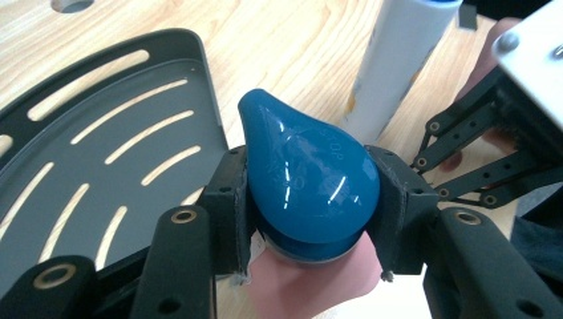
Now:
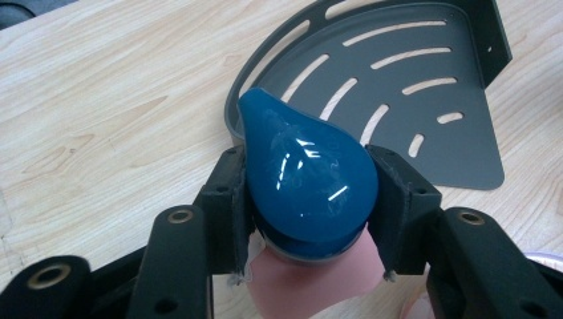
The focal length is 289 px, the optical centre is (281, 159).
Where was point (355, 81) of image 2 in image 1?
[86, 187]
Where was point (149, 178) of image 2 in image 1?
out of view
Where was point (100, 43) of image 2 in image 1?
out of view
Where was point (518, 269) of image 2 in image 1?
on the gripper
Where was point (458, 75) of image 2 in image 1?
[202, 140]
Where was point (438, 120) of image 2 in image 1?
[184, 203]
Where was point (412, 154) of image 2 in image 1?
hidden
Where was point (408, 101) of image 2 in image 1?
[148, 192]
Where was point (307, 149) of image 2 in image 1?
moved
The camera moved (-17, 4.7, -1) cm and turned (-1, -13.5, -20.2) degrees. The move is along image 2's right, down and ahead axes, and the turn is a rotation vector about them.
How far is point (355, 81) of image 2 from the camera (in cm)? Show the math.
In image 1: (86, 187)
Lens distortion: small
Without the rotation = (86, 187) rotated by (1, 13.5, 20.2) degrees = (175, 129)
Shift in x = 175 - 355 = -180 px
Pixels from centre = 175 - 281 = -106 px
Depth = (focal length × move right - pixels from centre × move ahead) / shift = (289 × (-17) - (-106) × (-1)) / (-180) = (-4913 - 106) / (-180) = -5019 / (-180) = 27.9 cm
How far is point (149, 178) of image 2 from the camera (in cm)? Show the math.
In image 1: out of view, so can't triangulate
Depth ≈ 23.9 cm
